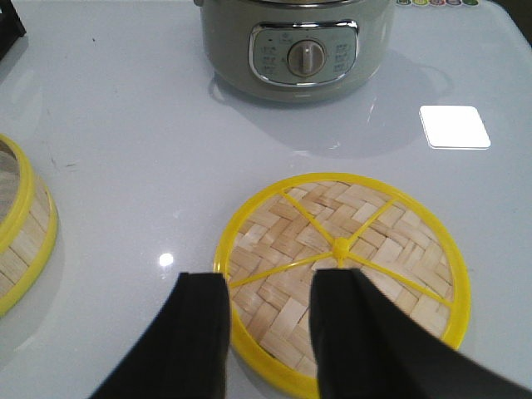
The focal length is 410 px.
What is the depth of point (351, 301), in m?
0.095
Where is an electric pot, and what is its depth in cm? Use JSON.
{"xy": [304, 48], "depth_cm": 43.5}
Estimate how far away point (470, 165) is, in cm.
46.0
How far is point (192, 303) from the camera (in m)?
0.093
